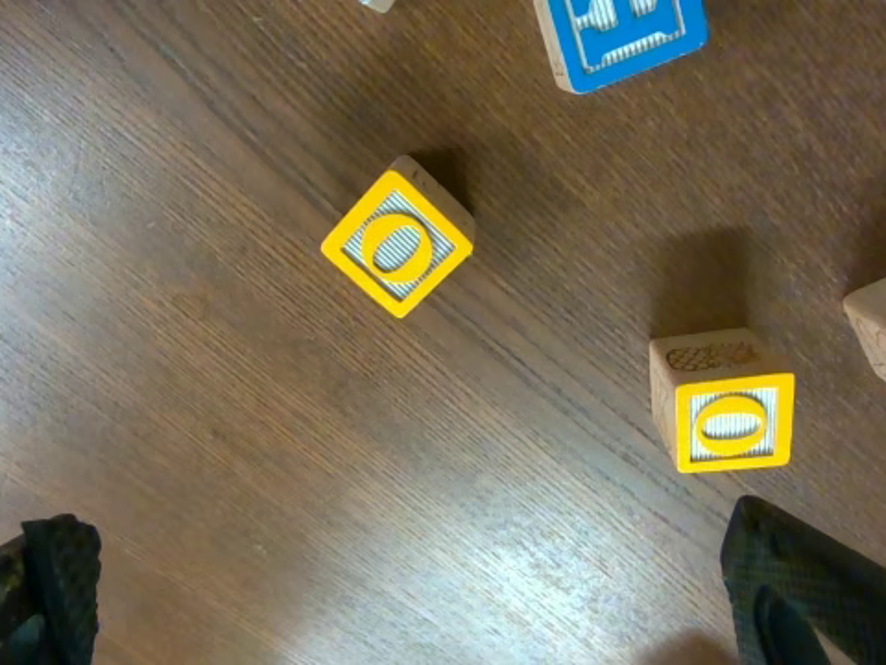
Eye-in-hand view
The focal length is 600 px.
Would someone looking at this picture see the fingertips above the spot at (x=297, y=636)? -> Yes.
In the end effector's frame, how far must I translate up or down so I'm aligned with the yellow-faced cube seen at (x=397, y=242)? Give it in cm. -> In the gripper frame, the vertical correction needed to align with the yellow-faced cube seen at (x=397, y=242) is 2.4 centimetres up.
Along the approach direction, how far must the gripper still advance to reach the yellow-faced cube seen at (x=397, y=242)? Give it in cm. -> The forward offset of the yellow-faced cube seen at (x=397, y=242) from the gripper's fingertips along the gripper's pointing direction is 8.3 centimetres.
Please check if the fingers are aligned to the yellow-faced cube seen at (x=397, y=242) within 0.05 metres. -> yes
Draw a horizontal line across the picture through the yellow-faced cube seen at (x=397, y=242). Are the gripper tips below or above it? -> In the picture, the gripper tips are below the yellow-faced cube seen at (x=397, y=242).
